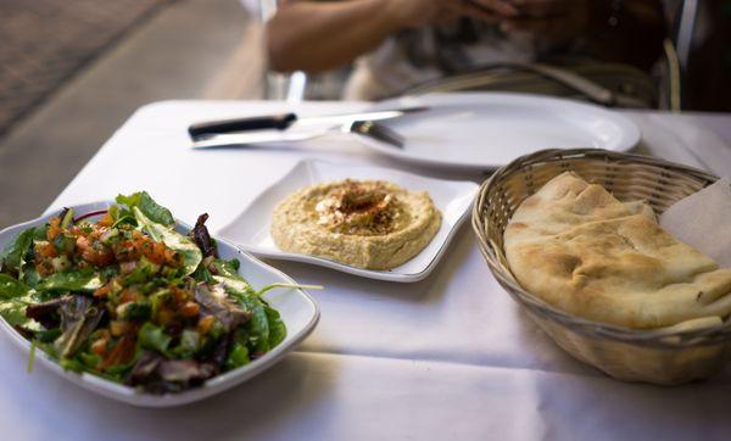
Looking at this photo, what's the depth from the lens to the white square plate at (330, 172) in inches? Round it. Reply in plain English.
Close to 34 inches.
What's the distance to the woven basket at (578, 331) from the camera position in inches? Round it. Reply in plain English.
It's 24 inches away.
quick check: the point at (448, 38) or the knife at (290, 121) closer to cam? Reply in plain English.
The knife at (290, 121) is closest.
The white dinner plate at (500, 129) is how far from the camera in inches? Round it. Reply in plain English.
37 inches.
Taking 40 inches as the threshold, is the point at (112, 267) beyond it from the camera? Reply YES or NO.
NO
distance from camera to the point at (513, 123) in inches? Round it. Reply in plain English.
That's 37 inches.
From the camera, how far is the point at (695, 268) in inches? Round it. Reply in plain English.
25 inches or so.
